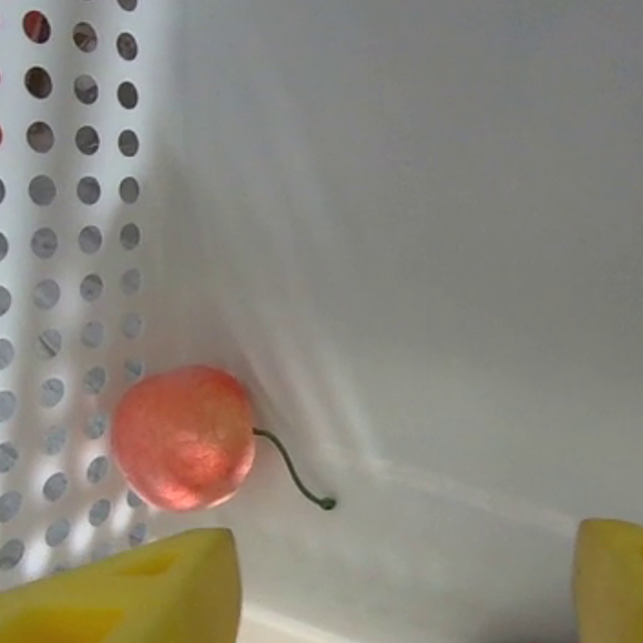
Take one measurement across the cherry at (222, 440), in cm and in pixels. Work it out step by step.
True size ≈ 4.0 cm
Edges: (221, 368), (223, 501)
Size in pixels = √((223 − 221)² + (501 − 368)²) = 133 px
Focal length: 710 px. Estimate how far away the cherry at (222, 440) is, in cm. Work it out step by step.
Distance from the camera = focal length × true size ÷ size in pixels = 710 × 4.0 ÷ 133 = 21.4 cm
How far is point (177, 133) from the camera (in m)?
0.24
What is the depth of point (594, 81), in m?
0.18
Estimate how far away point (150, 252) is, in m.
0.23
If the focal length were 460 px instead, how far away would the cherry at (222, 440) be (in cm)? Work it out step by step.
Distance from the camera = focal length × true size ÷ size in pixels = 460 × 4.0 ÷ 133 = 13.8 cm
